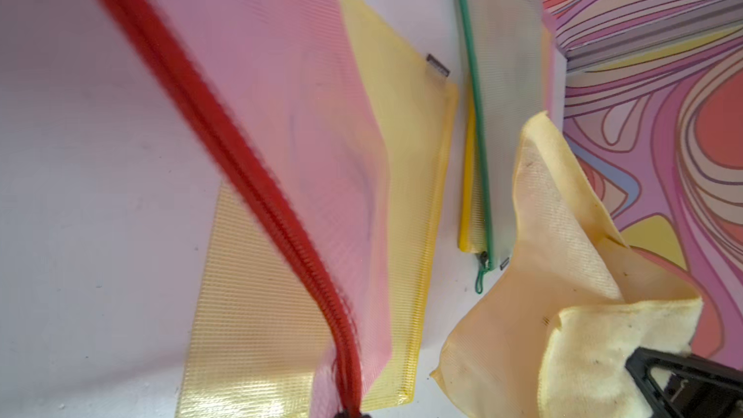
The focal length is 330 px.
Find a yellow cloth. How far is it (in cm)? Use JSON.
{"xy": [580, 302], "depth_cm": 21.7}
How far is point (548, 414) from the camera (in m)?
0.216
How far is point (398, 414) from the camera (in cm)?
35.4
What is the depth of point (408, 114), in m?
0.331
